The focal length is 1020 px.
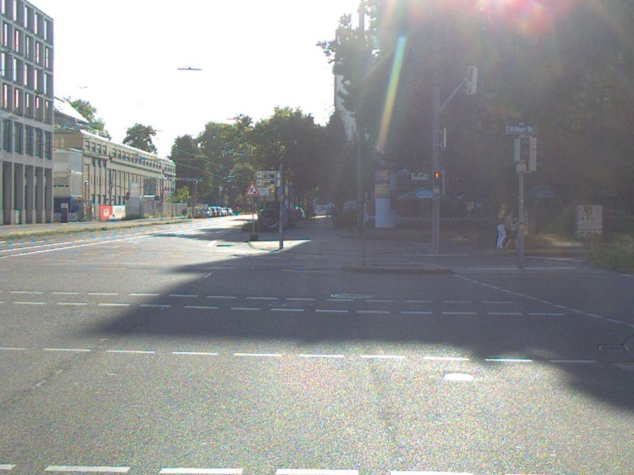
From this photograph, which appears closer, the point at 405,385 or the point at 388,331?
the point at 405,385

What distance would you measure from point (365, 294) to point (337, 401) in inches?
417

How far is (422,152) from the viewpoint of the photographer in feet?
149

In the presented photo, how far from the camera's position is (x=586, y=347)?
1230 centimetres

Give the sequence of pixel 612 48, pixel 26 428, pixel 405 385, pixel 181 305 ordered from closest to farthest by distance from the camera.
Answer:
pixel 26 428, pixel 405 385, pixel 181 305, pixel 612 48

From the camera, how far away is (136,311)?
15712 millimetres

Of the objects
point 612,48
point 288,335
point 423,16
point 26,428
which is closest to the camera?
point 26,428

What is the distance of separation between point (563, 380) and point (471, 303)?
7.71 metres

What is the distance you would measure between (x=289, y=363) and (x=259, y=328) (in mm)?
2971

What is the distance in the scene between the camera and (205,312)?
15642 millimetres

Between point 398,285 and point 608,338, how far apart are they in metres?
7.80

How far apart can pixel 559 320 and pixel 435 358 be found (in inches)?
181

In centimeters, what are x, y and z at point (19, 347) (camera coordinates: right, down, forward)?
(-328, 116, 1152)

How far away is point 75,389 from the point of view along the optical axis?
9034 millimetres

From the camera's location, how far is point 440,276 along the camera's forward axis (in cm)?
2310

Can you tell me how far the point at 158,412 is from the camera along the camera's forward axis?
807cm

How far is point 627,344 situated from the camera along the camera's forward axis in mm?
12739

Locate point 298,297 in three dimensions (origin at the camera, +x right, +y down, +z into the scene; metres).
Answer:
(-0.32, 1.03, 18.55)

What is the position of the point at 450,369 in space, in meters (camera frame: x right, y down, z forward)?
(1.37, 1.29, 10.51)

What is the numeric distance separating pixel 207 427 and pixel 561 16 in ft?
125

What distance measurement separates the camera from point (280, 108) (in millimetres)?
79934

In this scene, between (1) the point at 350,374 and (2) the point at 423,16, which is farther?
(2) the point at 423,16

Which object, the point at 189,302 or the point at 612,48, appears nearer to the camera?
the point at 189,302
